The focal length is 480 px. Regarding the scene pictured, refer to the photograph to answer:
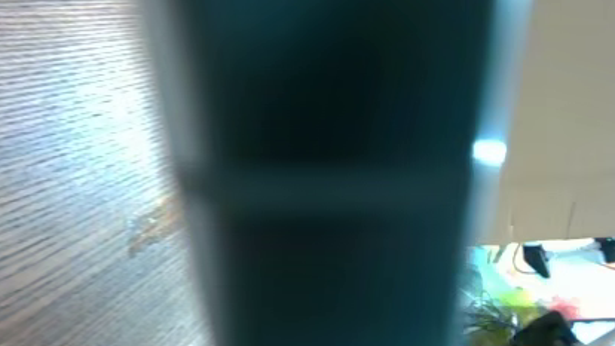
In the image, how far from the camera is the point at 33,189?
0.591ft

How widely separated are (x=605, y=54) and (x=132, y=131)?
2.850ft

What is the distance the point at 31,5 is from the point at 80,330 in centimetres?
12.2

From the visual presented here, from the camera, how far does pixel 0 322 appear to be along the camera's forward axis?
0.17 metres

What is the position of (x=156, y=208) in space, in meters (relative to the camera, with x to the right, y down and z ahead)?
(-0.068, 0.016, 0.232)

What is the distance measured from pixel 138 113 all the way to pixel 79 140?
34mm

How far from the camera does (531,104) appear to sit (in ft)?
2.88

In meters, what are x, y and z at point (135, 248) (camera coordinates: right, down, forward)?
(-0.073, 0.032, 0.220)

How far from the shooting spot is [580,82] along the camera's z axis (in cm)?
83.4

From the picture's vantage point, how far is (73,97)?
0.643ft

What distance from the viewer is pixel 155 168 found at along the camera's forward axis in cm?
23.3

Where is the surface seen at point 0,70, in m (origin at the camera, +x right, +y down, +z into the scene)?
(-0.104, -0.035, 0.172)

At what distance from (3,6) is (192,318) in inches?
6.20

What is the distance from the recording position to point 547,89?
85.8cm

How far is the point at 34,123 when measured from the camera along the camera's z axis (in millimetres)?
182

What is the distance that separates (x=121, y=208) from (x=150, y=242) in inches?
0.91

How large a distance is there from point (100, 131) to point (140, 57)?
44 mm

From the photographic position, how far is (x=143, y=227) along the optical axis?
224 mm
